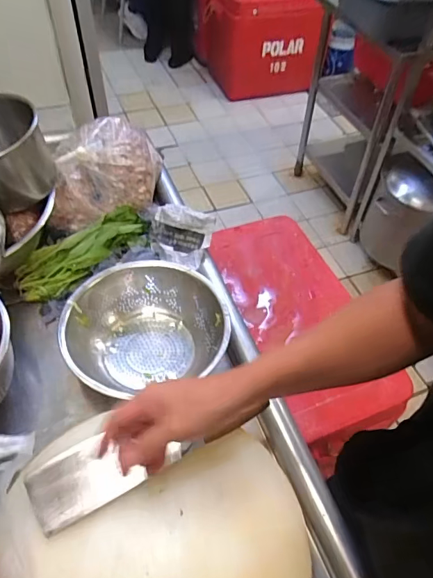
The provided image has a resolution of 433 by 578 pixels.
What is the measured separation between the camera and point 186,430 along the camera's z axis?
406 millimetres

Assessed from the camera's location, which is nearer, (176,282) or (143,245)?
(176,282)

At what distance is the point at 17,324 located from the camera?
0.762 m

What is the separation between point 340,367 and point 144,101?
8.514ft

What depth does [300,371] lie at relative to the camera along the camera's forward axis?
0.445 metres

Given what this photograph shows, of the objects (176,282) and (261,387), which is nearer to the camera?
(261,387)

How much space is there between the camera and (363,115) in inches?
81.17

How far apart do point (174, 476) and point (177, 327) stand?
0.280 metres

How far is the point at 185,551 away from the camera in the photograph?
0.484 meters

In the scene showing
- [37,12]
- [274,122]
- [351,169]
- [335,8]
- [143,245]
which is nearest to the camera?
[143,245]

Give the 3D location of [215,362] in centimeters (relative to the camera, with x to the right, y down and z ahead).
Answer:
(-0.1, 10.9, 63.7)

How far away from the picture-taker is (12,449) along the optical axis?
39.6 centimetres

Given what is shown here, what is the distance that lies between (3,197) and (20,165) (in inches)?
2.43

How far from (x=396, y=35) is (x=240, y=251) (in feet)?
2.906

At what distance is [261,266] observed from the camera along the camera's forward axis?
1.231 m

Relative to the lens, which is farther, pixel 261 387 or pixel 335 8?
pixel 335 8

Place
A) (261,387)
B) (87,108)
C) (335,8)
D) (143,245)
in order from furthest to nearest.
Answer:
1. (335,8)
2. (87,108)
3. (143,245)
4. (261,387)

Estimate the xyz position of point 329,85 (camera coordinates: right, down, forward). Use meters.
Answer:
(0.497, -0.884, 2.006)

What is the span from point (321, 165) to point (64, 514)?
6.795 ft

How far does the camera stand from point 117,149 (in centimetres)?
90.0

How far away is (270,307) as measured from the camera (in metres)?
1.137

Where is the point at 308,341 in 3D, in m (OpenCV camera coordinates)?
(0.094, 0.054, 0.445)

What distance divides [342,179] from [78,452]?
81.11 inches
